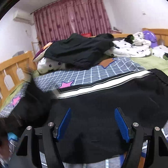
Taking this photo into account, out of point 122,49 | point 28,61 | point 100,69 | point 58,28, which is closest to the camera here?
point 100,69

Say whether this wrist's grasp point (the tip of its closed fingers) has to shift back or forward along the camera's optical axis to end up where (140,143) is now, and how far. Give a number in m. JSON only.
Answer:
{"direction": "back", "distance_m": 0.087}

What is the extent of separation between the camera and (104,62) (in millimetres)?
540

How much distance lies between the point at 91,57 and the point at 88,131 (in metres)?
0.461

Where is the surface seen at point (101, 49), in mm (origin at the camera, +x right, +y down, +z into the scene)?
(119, -248, 534)

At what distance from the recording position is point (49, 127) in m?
0.067

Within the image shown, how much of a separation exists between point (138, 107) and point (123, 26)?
2276mm

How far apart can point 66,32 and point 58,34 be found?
0.264 m

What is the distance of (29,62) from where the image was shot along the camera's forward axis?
105.4cm

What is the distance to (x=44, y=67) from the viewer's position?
0.706 metres

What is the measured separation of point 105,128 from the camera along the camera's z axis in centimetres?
14.3

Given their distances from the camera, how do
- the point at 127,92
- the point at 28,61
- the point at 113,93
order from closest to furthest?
the point at 127,92, the point at 113,93, the point at 28,61

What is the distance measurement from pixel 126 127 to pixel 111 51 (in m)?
0.708

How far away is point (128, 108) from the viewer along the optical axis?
0.158 m

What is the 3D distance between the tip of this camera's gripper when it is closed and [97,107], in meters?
0.079

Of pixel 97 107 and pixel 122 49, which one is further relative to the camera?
pixel 122 49

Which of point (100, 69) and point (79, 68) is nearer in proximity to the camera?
point (100, 69)

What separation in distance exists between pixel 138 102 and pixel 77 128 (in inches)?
6.34

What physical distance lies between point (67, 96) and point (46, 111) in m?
0.094

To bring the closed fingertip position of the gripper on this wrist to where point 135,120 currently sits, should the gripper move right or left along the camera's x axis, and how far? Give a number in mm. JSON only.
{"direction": "right", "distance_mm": 90}

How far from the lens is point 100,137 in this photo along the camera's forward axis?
0.419 ft

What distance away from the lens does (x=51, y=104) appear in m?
0.259

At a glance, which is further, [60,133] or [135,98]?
[135,98]

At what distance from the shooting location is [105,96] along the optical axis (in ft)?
0.722

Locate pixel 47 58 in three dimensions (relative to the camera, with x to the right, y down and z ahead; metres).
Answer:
(-0.324, -0.228, 0.620)

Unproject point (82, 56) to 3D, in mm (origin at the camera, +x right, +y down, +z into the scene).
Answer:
(-15, -190, 523)

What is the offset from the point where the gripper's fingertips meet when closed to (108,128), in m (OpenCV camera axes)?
(0.033, 0.050, 0.015)
